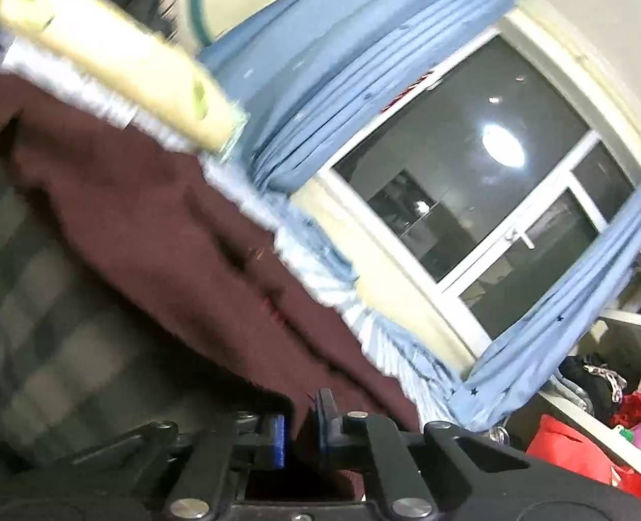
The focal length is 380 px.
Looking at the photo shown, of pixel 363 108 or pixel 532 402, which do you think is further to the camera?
pixel 363 108

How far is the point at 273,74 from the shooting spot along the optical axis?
174.5 centimetres

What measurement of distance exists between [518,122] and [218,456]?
220.4cm

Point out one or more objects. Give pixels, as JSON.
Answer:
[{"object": "maroon T-shirt", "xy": [174, 241]}]

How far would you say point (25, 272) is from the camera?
16.7cm

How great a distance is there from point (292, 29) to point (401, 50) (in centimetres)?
59.1

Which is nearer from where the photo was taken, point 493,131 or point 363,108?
point 363,108

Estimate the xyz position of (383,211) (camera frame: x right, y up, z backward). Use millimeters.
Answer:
(309, 241, -1836)

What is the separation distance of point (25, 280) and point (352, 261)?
1.592 metres

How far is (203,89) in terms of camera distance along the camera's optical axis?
973mm

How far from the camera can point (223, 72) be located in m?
1.770

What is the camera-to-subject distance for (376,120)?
183.3cm

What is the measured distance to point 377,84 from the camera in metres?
1.553

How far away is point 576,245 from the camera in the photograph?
5.517 feet

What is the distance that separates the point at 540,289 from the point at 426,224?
2.225 feet

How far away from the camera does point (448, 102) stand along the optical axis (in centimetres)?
184.3

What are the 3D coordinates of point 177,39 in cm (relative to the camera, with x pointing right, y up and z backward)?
(-67.6, 111.7, -154.9)

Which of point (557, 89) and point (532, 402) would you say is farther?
point (557, 89)
